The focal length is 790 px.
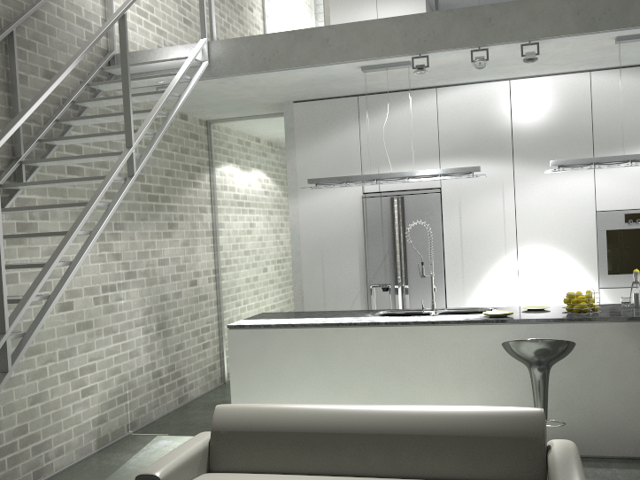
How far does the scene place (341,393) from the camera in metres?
5.91

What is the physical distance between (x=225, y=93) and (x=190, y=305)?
7.43ft

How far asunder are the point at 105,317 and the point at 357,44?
3.02 metres

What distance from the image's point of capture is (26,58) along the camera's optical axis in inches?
220

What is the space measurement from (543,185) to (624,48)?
4.69 feet

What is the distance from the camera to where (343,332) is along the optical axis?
590 cm

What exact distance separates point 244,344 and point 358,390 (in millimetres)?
958

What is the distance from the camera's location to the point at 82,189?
6224mm

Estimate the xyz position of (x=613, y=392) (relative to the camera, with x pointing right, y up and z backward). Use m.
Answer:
(2.01, -1.05, -5.44)

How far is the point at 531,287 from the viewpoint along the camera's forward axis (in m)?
7.40

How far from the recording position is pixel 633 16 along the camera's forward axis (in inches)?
226

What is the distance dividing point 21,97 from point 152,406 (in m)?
3.11

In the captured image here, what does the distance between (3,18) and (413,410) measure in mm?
3808

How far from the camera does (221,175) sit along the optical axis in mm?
8823

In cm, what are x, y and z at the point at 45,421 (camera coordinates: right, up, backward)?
(-198, -131, -556)

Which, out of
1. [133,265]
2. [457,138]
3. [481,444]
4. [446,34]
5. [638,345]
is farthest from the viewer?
[457,138]

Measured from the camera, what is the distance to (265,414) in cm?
432

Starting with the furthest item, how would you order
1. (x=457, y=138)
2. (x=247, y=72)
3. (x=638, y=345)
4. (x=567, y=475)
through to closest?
(x=457, y=138) > (x=247, y=72) > (x=638, y=345) > (x=567, y=475)

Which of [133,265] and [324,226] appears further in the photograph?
[324,226]

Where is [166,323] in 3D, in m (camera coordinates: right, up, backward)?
(-1.49, -0.82, -7.58)

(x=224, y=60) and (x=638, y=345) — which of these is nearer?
(x=638, y=345)

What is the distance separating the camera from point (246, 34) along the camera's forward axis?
1035 centimetres

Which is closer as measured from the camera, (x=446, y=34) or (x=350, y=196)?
(x=446, y=34)
